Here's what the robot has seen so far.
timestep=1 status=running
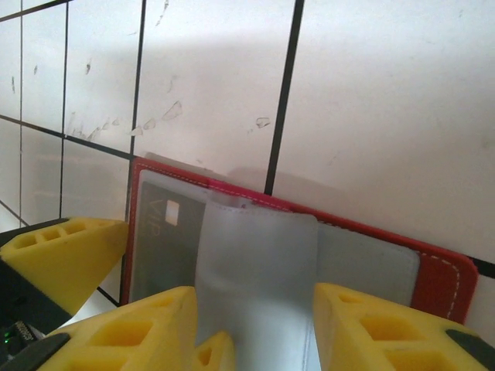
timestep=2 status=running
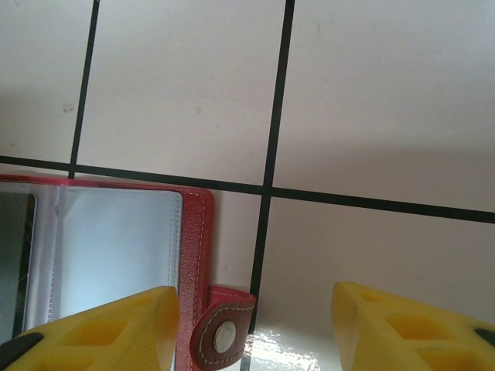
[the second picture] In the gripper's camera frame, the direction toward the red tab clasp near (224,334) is down.
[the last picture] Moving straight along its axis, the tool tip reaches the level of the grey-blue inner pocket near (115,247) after 4 cm.
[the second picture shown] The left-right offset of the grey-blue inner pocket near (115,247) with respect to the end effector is 6 cm to the left.
